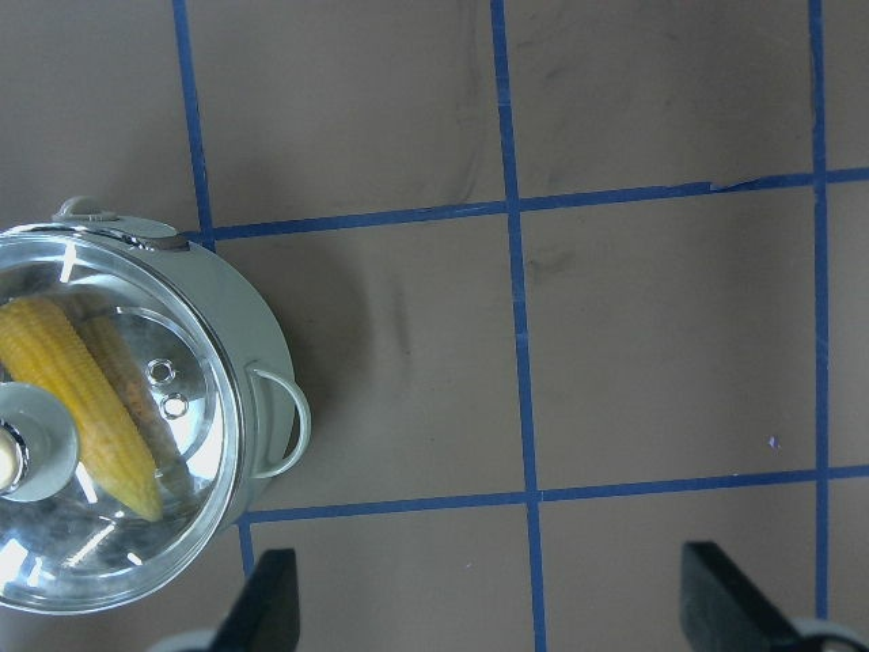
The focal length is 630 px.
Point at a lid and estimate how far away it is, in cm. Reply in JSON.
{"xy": [118, 413], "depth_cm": 43.4}
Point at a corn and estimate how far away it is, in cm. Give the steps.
Location: (44, 353)
Edge pixels: (9, 303), (151, 520)
Apparent size = sqrt((151 - 9)^2 + (520 - 303)^2) = 259 px
Physical size ≈ 17.3 cm
Distance = focal length * physical size / apparent size = 630 * 17.3 / 259 = 42.1 cm
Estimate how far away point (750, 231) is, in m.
0.48
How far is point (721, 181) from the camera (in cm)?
48.0
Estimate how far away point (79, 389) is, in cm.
42.5
